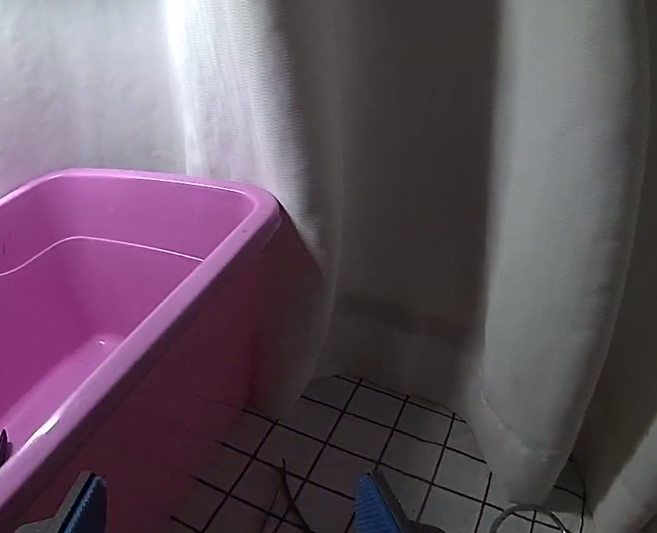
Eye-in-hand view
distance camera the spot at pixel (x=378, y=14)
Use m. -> 0.260 m.
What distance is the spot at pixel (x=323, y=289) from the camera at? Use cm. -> 32.2 cm.
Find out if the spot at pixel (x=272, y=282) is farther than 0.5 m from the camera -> No.
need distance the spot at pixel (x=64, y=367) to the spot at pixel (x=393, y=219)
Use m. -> 0.340 m.
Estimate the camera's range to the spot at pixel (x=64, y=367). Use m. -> 0.409 m.
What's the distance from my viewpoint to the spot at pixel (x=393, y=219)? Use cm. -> 34.6 cm.
